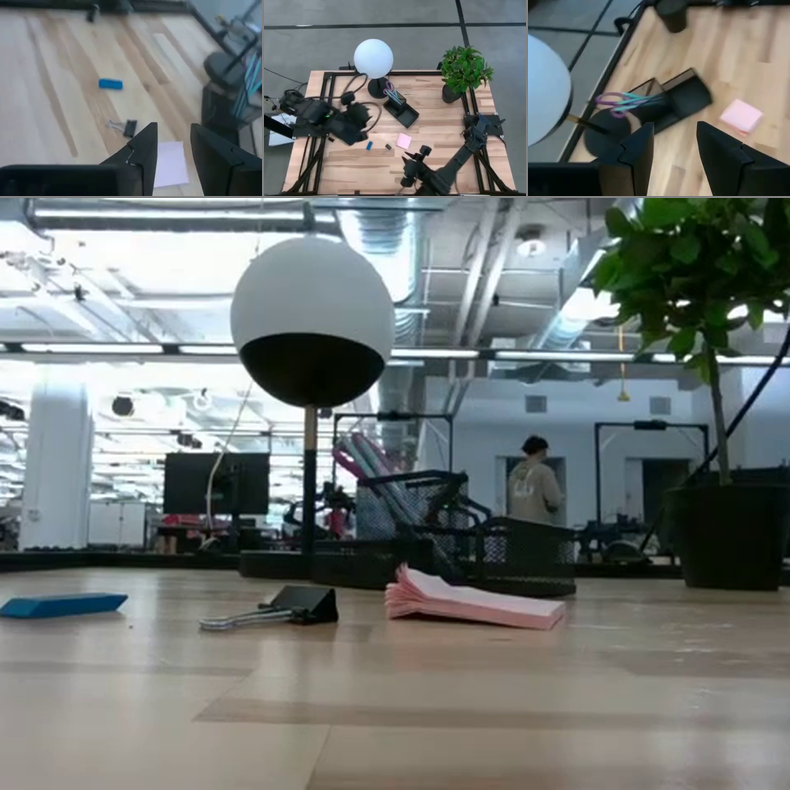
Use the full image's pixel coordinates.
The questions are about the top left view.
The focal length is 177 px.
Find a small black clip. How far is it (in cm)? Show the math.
Pixel: (127, 127)
Opposite edges: (107, 126), (135, 129)
Span in pixels = √((135 − 107)² + (129 − 126)²) = 28 px
True span ≈ 5.3 cm
Distance = focal length × true span ÷ span in pixels = 177 × 5.3 ÷ 28 = 33.5 cm
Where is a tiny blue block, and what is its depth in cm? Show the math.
Pixel: (111, 84)
Opposite edges: (98, 83), (122, 84)
Span in pixels = √((122 − 98)² + (84 − 83)²) = 24 px
True span ≈ 5.1 cm
Distance = focal length × true span ÷ span in pixels = 177 × 5.1 ÷ 24 = 37.6 cm
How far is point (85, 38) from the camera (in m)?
0.437
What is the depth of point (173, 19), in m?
0.660
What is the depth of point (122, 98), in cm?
37.6
